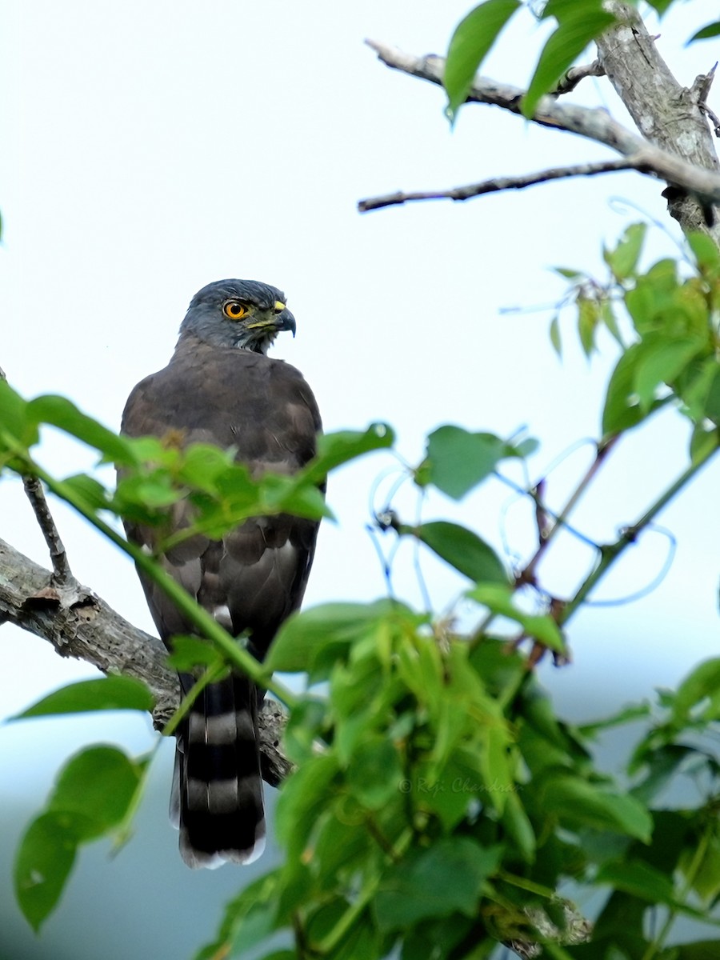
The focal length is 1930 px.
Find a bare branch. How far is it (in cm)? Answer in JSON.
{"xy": [499, 184], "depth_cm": 133.1}
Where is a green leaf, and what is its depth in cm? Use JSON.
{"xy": [328, 633], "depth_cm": 111.9}
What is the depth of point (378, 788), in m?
1.088
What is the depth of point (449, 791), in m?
1.117
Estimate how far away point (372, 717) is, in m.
1.084
